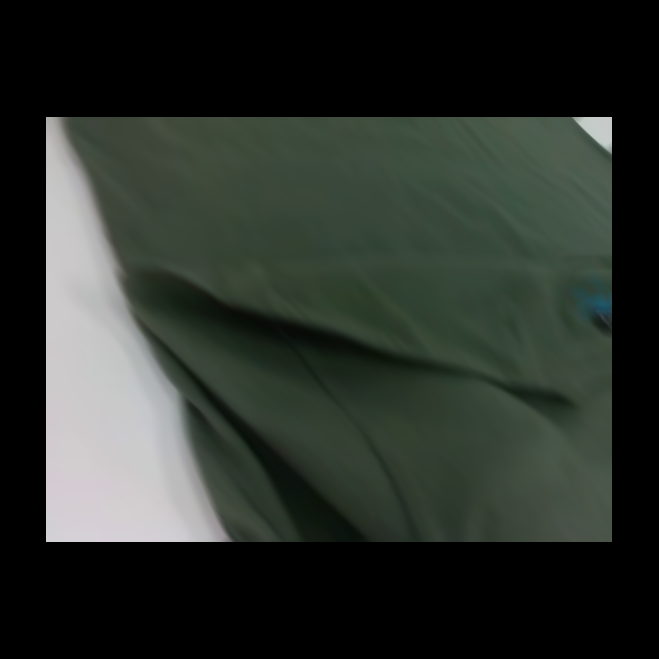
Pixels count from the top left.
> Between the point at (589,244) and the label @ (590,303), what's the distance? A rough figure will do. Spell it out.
Three inches.
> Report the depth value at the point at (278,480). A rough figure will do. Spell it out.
Eight inches.
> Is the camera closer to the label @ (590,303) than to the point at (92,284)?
No.
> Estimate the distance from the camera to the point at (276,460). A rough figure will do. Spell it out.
Nine inches.
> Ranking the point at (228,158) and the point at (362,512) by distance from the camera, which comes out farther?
The point at (228,158).
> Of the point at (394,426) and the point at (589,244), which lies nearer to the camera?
The point at (394,426).
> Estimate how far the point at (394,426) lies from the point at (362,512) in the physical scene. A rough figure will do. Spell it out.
Two inches.
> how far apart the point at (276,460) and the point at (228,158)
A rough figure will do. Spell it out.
Eight inches.
